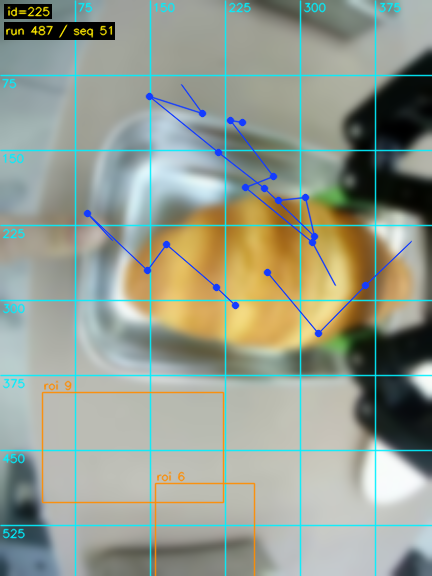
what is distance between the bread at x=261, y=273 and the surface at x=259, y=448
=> Roughly 19.9 centimetres in a straight line.
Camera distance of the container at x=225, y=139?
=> Maybe 15.3 centimetres.
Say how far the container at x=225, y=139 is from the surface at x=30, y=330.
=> About 16.2 centimetres, straight-line.
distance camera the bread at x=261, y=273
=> 10.0 centimetres, roughly.
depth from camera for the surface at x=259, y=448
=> That's 24.4 centimetres.
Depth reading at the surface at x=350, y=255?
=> Close to 10.3 centimetres.
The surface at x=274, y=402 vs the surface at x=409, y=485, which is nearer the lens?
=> The closer one is the surface at x=274, y=402.
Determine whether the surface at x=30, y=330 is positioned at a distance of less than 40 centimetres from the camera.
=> Yes.
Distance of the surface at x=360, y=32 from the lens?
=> 19.6 centimetres or so.
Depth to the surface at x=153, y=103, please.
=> 18.1 centimetres, roughly.
